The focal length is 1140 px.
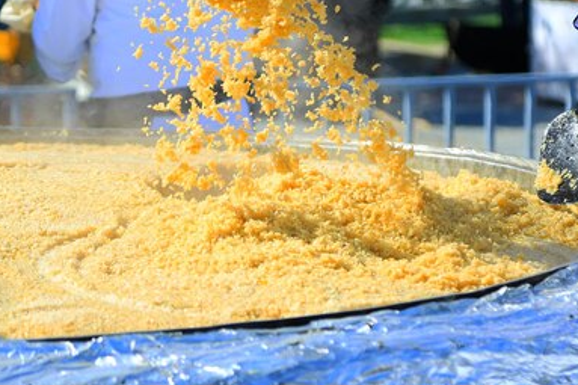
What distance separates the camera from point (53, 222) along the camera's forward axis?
84.9 inches

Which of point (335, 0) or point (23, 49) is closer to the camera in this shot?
point (23, 49)

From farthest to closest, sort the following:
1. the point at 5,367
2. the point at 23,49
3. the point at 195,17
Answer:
the point at 23,49, the point at 195,17, the point at 5,367

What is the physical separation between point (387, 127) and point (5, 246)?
2.61ft

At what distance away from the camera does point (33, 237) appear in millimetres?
2071

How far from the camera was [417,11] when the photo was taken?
39.4 feet

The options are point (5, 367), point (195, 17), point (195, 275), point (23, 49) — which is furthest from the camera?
point (23, 49)

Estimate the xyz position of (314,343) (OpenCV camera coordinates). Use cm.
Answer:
(3, 20, 150)

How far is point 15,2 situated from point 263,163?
150 cm

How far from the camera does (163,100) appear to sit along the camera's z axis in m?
3.39

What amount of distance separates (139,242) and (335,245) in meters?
0.35

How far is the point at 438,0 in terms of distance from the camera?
14.9 metres

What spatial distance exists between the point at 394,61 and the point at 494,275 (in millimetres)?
9664

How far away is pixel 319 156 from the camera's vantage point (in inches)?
102

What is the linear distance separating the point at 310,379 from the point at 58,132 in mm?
1872

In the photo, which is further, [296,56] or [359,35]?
[359,35]

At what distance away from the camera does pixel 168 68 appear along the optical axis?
3304 mm

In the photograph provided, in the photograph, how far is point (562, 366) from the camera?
156 centimetres

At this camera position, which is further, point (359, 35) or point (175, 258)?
point (359, 35)

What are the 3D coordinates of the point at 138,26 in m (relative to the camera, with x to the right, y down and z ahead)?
(-0.44, -0.48, 3.32)

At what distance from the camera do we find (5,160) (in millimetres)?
2689

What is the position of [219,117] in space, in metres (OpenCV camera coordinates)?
(-0.14, -0.15, 2.31)

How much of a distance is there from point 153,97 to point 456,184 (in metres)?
1.27
